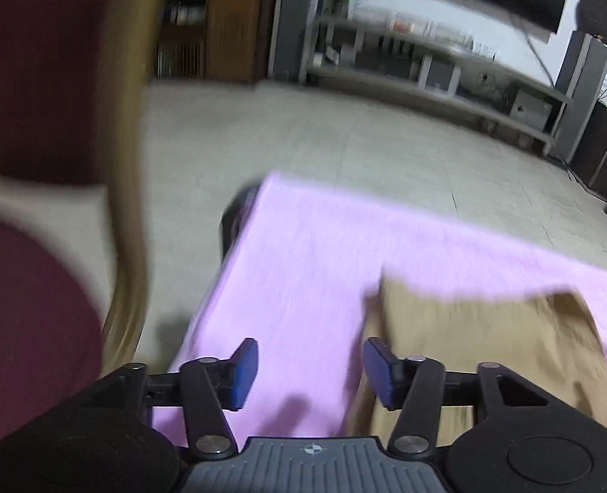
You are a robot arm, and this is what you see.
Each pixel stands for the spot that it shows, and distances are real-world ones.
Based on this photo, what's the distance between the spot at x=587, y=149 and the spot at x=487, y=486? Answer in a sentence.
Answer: The segment joining the spot at x=587, y=149 and the spot at x=487, y=486 has a length of 2.40 metres.
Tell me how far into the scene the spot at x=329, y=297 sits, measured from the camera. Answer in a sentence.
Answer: The spot at x=329, y=297 lies at roughly 0.27 metres from the camera.
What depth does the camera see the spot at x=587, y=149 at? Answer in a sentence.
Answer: From the look of it, the spot at x=587, y=149 is 1.52 metres from the camera.
